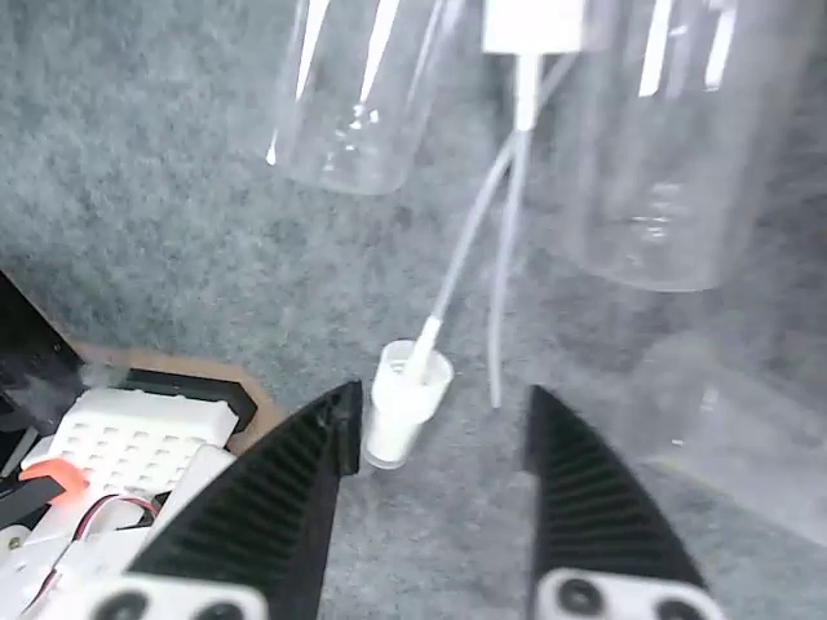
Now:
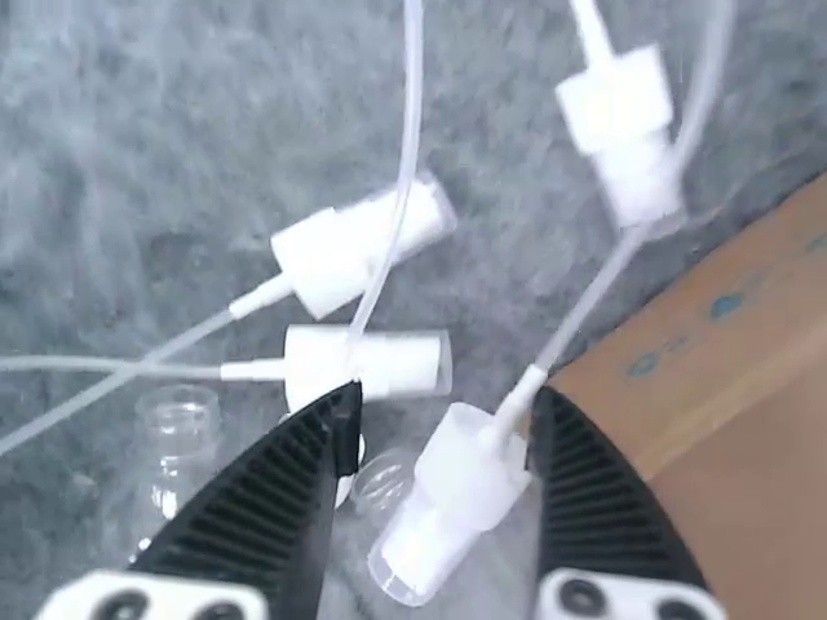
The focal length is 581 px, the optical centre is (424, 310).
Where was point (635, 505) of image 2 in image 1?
on the gripper
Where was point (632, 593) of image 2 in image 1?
on the gripper
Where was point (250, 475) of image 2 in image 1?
on the gripper
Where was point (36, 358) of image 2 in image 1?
out of view
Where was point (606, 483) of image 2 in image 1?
on the gripper
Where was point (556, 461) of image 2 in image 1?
on the gripper
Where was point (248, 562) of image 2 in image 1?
on the gripper
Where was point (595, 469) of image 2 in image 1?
on the gripper
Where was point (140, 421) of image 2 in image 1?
out of view
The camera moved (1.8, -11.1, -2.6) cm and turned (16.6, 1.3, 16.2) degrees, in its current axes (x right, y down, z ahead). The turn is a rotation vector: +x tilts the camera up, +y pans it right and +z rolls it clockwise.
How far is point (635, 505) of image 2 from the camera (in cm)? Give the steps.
In image 1: it moves with the camera, so can't triangulate
Depth ≈ 9.5 cm
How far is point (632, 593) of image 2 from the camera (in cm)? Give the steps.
In image 1: it moves with the camera, so can't triangulate
Depth ≈ 7.5 cm
